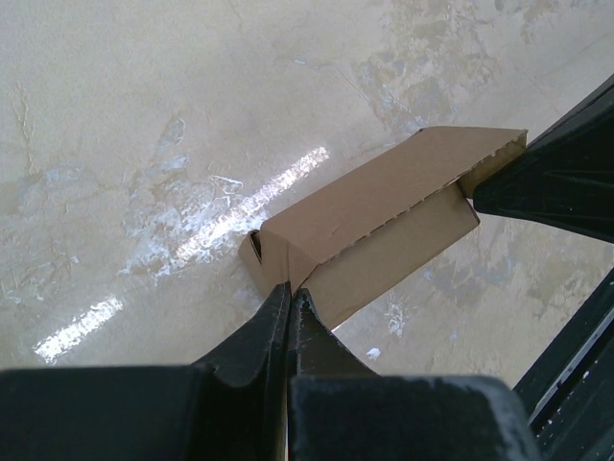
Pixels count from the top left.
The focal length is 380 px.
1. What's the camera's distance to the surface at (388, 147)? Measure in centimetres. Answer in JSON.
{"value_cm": 31.2}
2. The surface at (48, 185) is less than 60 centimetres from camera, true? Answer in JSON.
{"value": true}
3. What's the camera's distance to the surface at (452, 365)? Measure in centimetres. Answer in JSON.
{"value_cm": 30.1}
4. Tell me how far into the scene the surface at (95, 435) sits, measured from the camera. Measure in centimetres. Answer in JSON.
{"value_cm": 3.0}
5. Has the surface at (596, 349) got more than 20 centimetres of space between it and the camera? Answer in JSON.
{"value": true}
